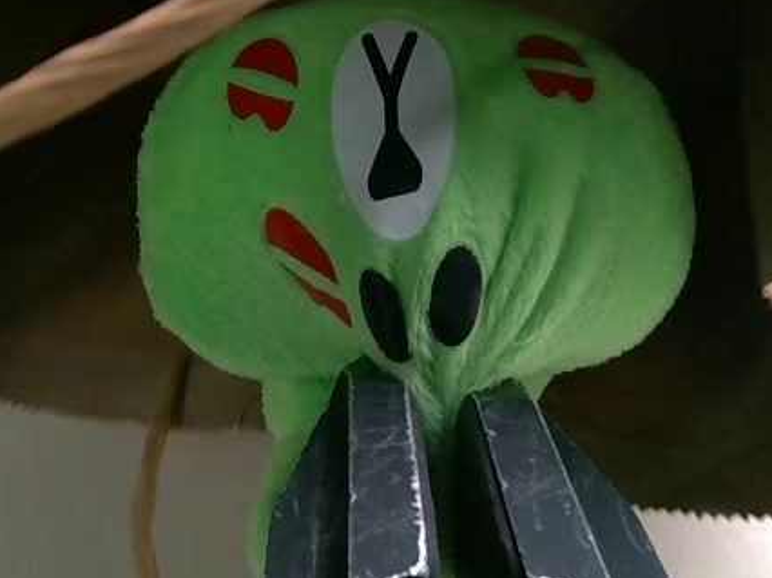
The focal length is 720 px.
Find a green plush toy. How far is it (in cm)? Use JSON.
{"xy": [428, 182], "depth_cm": 8.6}
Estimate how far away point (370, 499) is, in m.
0.064
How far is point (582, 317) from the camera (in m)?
0.088
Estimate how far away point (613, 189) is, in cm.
9.1
